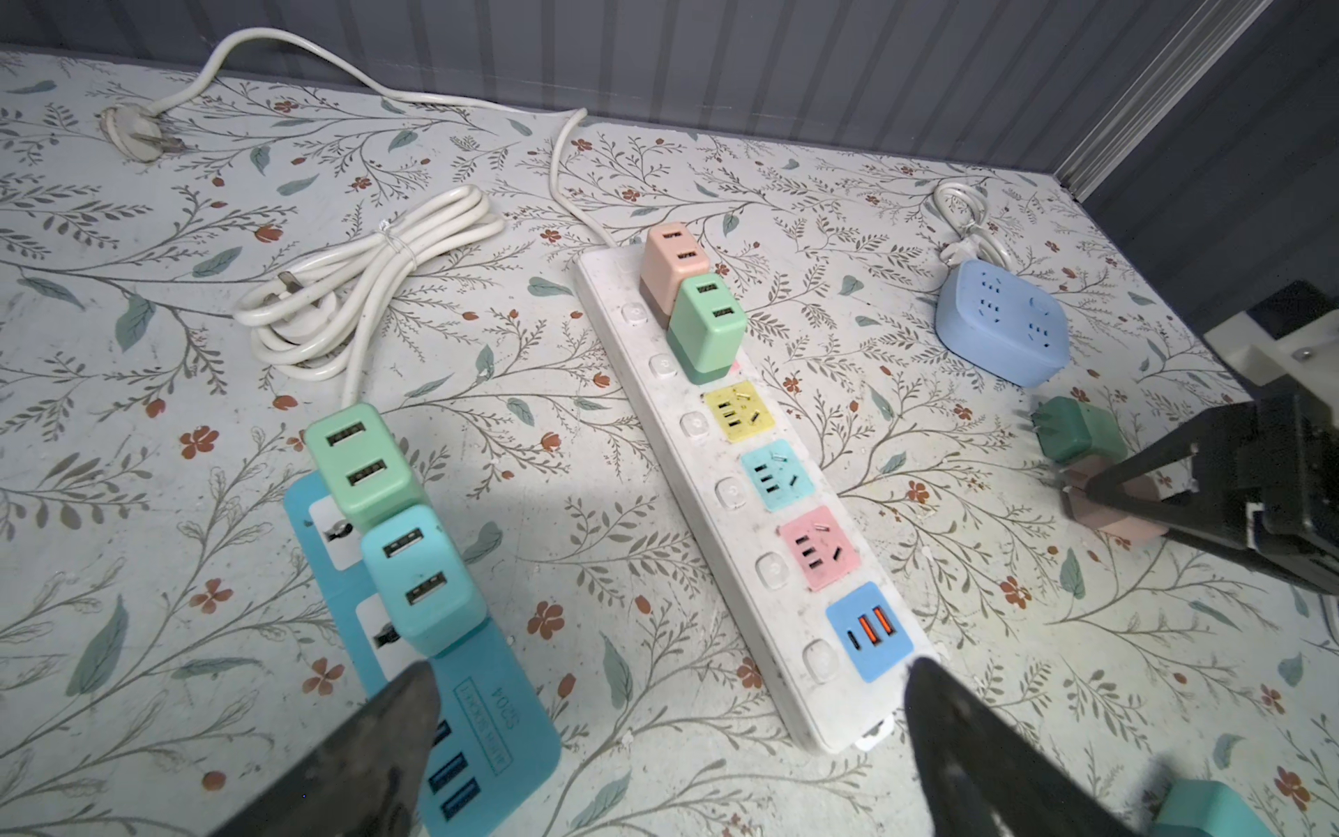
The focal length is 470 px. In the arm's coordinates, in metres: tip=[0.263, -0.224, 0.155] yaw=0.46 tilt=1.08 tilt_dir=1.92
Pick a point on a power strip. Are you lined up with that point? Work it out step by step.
Power strip: at (697, 423)
Spot straight below the gripper: (602, 734)
Error right in the picture: about 0.040 m
Error up in the picture: about 0.137 m
Picture right, in the arm's axes = (cos(yaw), sin(yaw)) = (cos(0.46), sin(0.46)) = (0.896, 0.444)
Picture up, in the arm's axes = (-sin(yaw), cos(yaw)) = (-0.444, 0.896)
Move = error right * picture right + error up * picture up = 0.040 * (0.896, 0.444) + 0.137 * (-0.444, 0.896) = (-0.025, 0.141) m
New position = tip + move = (0.263, -0.224) + (-0.025, 0.141) = (0.238, -0.083) m
Length of the move = sqrt((-0.025)^2 + 0.141^2) = 0.143 m
Lined up (within 0.02 m)? 0.143 >= 0.02, so no
